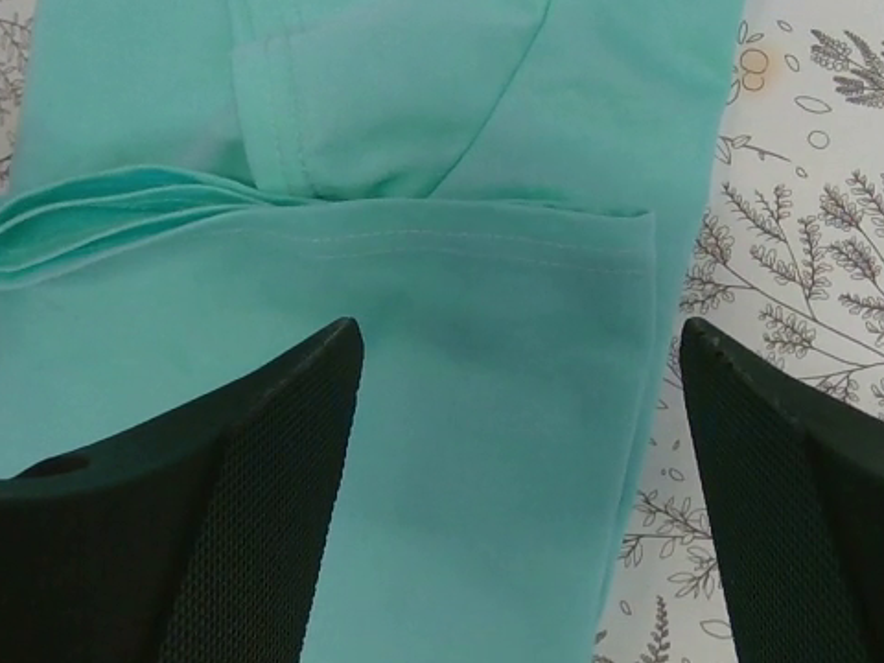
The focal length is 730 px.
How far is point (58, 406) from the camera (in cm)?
23.8
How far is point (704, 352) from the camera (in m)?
0.129
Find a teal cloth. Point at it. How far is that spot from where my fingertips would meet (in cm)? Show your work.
Where the fingertips would meet: pixel (518, 333), depth ~ 14.9 cm
Teal cloth: pixel (380, 65), depth ~ 23.6 cm
Forward = object depth - fingertip depth = 23.6 - 14.9 = 8.7 cm
Right of the fingertips ~ -4.6 cm
Down from the fingertips ~ -7.6 cm
Straight-line distance = sqrt(forward**2 + right**2 + down**2) = sqrt(8.7**2 + (-4.6)**2 + (-7.6)**2) = 12.4 cm
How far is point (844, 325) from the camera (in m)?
0.227
